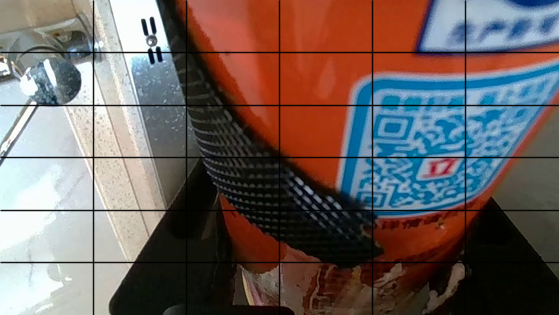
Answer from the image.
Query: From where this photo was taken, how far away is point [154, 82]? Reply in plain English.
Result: Around 42.5 cm.
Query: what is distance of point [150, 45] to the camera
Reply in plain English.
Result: I'd say 40.1 cm.
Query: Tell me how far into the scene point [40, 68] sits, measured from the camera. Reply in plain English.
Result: Roughly 32.8 cm from the viewpoint.
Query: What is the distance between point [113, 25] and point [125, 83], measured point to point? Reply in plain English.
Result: Best guess: 6.3 cm.
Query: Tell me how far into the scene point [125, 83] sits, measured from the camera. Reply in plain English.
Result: Roughly 41.3 cm from the viewpoint.
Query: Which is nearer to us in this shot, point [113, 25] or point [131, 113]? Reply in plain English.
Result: Pretty sure it's point [113, 25].
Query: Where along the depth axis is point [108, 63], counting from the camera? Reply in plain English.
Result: Maybe 40.5 cm.
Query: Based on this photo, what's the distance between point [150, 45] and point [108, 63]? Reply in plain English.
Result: It's about 4.8 cm.
